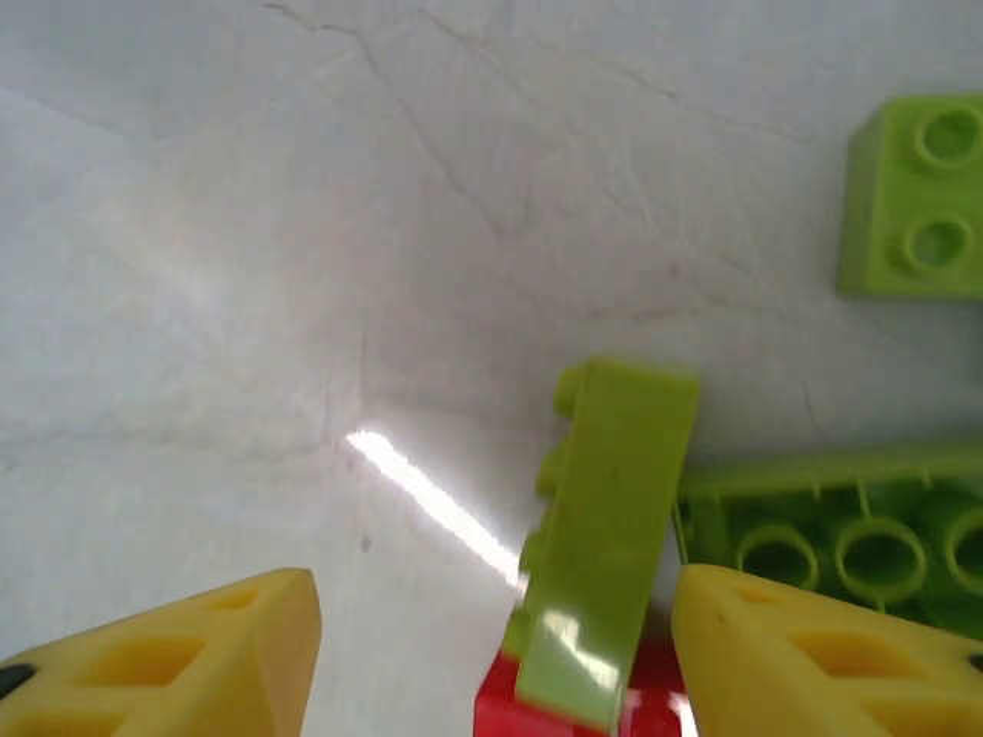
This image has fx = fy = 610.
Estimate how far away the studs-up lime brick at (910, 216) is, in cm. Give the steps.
Physical size ≈ 3.2 cm
Edge pixels: (910, 95), (910, 297)
Size in the image = 297 - 95 = 202 px
Distance = focal length · physical size / size in the image = 610 · 3.2 / 202 = 9.7 cm
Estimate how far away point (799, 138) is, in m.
0.117
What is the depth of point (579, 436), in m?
0.102
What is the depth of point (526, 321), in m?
0.136
